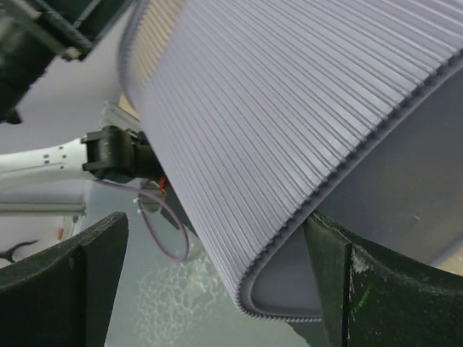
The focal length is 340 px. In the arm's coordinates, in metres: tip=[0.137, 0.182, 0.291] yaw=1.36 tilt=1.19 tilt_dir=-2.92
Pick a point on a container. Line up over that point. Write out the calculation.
Container: at (280, 99)
Where the gripper would land: (239, 215)
Gap right in the image ~ 0.022 m
Gap up in the image ~ 0.053 m
Image right, in the arm's axes = (cos(yaw), sin(yaw)) = (cos(1.36), sin(1.36)) = (0.209, 0.978)
Image up, in the arm's axes = (-sin(yaw), cos(yaw)) = (-0.978, 0.209)
Move = gap right * image right + gap up * image up = 0.022 * (0.209, 0.978) + 0.053 * (-0.978, 0.209) = (-0.047, 0.033) m
Goal = tip + move = (0.137, 0.182) + (-0.047, 0.033) = (0.090, 0.215) m
Distance to move = sqrt((-0.047)**2 + 0.033**2) = 0.057 m
Lined up already (within 0.02 m)? 0.057 >= 0.02, so no
